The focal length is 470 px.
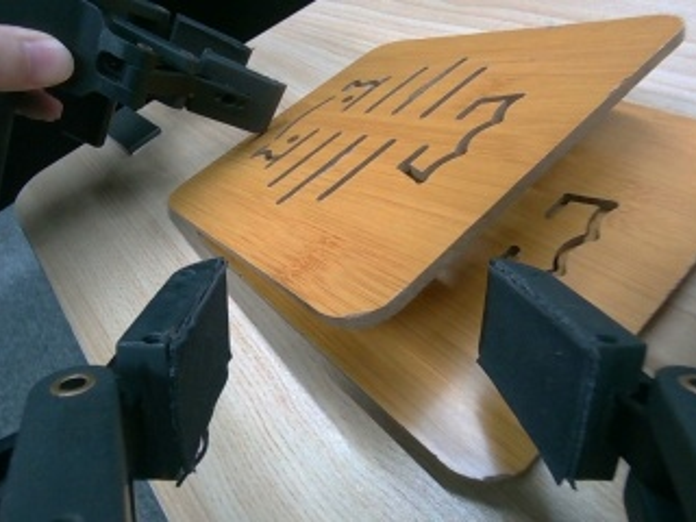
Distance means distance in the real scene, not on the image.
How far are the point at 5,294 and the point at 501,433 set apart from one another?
1.32 m

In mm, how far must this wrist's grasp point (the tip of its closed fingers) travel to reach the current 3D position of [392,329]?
29

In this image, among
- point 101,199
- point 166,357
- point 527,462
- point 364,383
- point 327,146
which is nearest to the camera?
point 166,357

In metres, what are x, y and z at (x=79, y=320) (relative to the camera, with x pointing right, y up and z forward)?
(-0.102, -0.023, 0.173)

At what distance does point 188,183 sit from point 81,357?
902mm

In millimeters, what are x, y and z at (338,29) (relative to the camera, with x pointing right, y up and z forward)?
(-6, 135, 275)

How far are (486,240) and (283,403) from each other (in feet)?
0.26

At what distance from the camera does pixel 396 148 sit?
149 mm

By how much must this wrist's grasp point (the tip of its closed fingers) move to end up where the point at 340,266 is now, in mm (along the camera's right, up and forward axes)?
(-3, 5, 3)

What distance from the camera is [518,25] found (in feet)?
0.78

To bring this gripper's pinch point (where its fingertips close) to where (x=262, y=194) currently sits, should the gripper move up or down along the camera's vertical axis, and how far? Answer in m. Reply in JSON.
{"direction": "up", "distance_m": 0.030}

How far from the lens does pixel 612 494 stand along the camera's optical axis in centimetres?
10.6

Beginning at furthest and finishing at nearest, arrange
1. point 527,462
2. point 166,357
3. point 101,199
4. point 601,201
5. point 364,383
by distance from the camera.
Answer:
point 101,199, point 601,201, point 364,383, point 527,462, point 166,357

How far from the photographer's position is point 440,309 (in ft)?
0.45

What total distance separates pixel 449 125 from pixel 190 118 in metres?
0.16

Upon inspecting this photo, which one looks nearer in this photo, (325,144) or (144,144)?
(325,144)

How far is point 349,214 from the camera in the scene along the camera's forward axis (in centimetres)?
13.2

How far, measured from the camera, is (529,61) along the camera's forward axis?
15.7cm

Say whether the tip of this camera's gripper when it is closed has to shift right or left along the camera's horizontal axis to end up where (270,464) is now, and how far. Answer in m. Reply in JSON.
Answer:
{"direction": "left", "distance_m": 0.022}

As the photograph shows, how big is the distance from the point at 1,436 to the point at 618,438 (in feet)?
3.59

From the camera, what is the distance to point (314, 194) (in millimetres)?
149

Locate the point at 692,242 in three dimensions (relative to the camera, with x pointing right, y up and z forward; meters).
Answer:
(0.094, 0.005, 0.135)

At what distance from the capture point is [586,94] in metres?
0.13

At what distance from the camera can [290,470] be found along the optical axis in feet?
0.41

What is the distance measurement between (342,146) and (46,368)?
1.02 m

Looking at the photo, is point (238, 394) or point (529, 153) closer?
point (529, 153)

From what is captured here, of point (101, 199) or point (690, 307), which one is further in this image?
point (101, 199)
